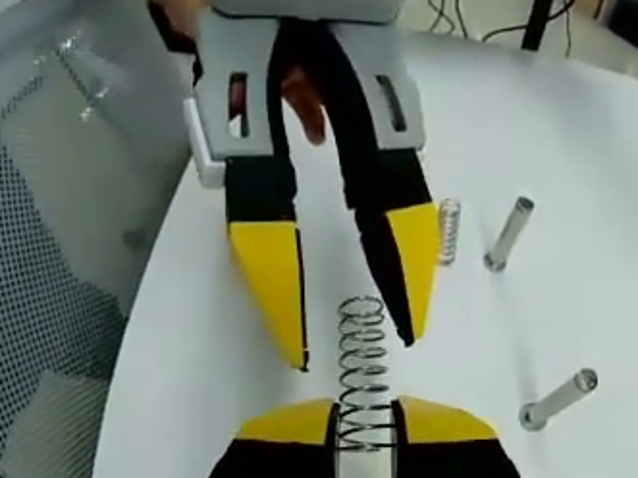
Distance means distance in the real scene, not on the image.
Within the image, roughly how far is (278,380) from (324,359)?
2.8cm

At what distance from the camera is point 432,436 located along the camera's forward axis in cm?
8.5

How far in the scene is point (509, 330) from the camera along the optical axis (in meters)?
0.23

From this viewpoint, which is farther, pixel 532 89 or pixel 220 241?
pixel 532 89

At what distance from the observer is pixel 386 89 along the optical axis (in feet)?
0.49

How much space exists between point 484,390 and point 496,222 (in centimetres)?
13.5

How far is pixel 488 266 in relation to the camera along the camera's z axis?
0.26 m

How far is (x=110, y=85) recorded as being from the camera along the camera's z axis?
0.26 m

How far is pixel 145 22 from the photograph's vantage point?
290 mm

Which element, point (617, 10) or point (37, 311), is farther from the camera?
point (617, 10)

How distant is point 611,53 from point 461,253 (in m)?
4.27

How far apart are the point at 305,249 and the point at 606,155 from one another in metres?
0.35

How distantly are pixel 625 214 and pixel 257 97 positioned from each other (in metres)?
0.34

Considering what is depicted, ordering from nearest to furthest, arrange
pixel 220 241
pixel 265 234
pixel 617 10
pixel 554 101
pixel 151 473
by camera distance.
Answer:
pixel 265 234 → pixel 151 473 → pixel 220 241 → pixel 554 101 → pixel 617 10

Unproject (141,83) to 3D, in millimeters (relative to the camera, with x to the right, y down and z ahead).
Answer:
(-145, -123, 291)

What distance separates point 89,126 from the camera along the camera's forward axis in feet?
0.80

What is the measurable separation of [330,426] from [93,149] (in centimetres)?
24.4

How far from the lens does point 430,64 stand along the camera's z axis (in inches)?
18.34

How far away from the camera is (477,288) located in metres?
0.25

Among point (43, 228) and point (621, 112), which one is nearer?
point (43, 228)

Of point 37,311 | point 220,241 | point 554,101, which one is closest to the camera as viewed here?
point 37,311

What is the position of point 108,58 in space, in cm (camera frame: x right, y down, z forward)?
(-16.0, -13.2, 25.7)

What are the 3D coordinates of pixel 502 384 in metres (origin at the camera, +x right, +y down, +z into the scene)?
(0.101, 0.083, 0.203)
